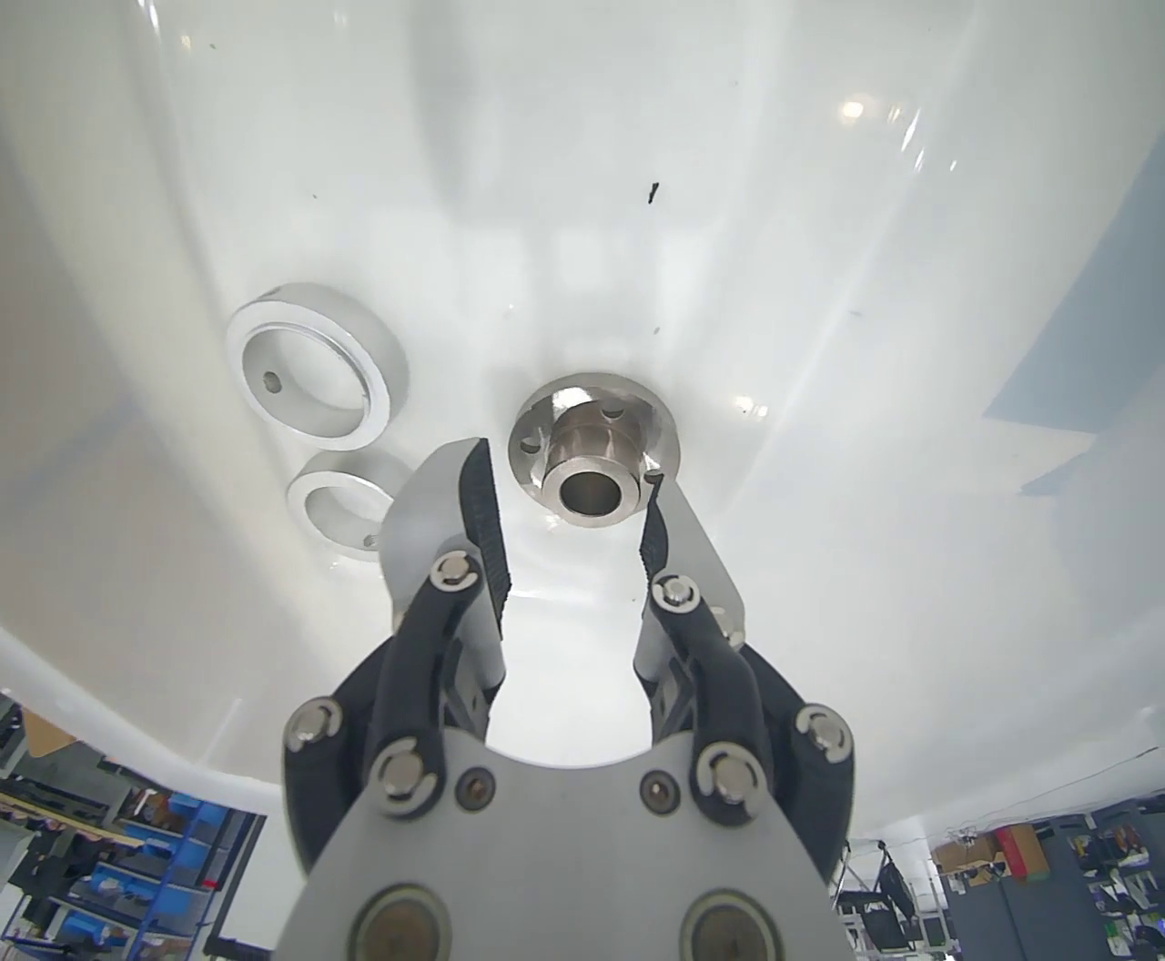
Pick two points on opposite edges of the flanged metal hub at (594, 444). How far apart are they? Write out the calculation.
Real size ≈ 4.6 cm
Endpoints: (540, 504), (646, 389)
Size in the image = √((646 − 540)² + (504 − 389)²) = 156 px
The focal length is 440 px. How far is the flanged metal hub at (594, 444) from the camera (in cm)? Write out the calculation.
Distance from the camera = focal length × real size ÷ size in the image = 440 × 4.6 ÷ 156 = 13.0 cm
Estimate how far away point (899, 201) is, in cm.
9.5
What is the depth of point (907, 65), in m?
0.079
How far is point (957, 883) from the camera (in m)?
2.884
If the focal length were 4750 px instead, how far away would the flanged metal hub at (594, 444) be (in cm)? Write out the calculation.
Distance from the camera = focal length × real size ÷ size in the image = 4750 × 4.6 ÷ 156 = 140.1 cm
